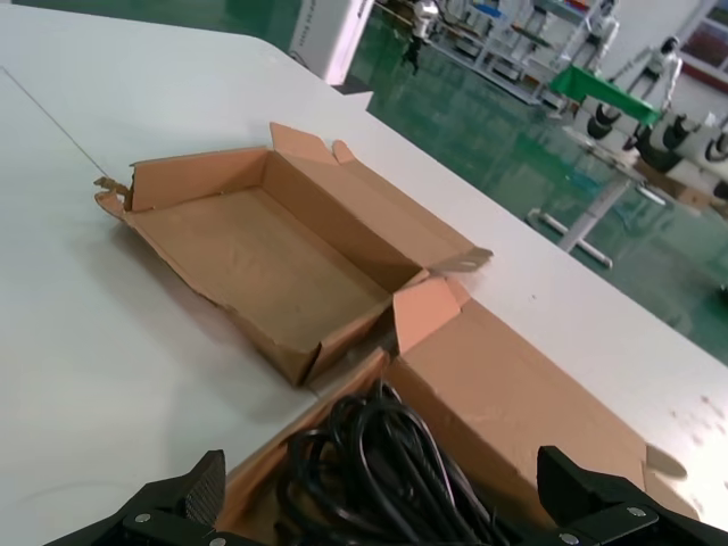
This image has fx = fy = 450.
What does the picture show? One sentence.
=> A gripper is over an open cardboard box of coiled black cables, next to an empty open box on a white table, with robots and equipment in the background.
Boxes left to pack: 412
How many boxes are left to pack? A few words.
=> 412 boxes
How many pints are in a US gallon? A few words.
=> 8 pints
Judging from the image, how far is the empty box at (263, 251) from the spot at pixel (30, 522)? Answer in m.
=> 0.28 metres.
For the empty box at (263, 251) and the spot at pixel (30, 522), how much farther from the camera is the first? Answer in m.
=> 0.22 metres.
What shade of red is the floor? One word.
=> Green
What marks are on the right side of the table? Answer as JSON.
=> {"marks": "small brownish spots"}
